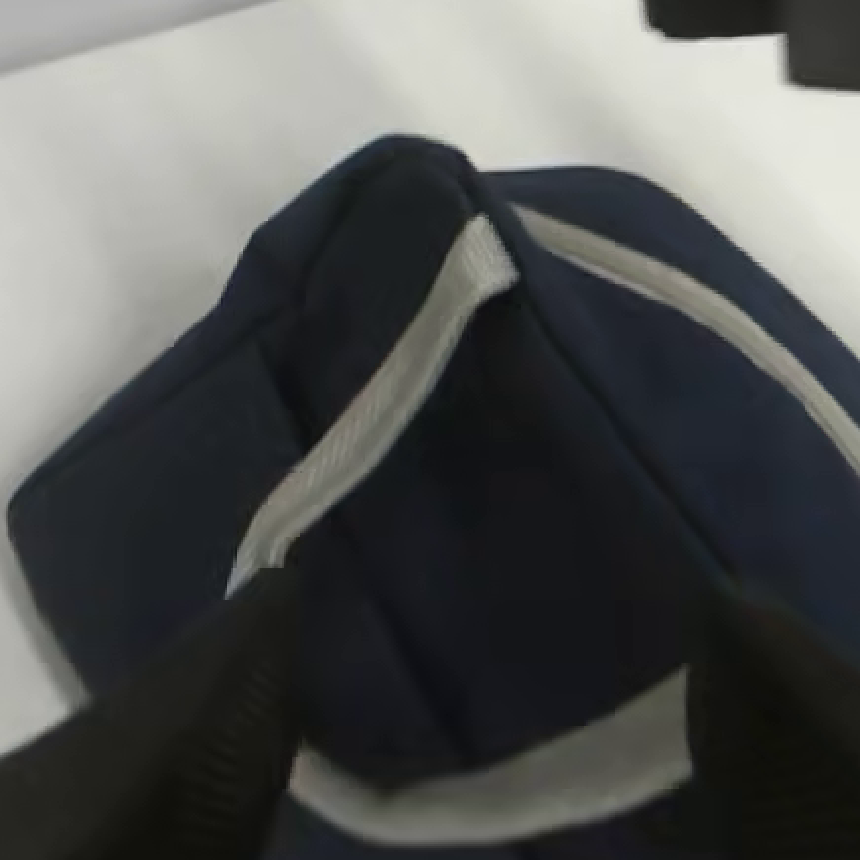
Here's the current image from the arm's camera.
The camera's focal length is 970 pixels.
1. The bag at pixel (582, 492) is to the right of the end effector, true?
Yes.
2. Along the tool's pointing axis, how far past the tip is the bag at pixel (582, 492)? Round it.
Something like 10 cm.
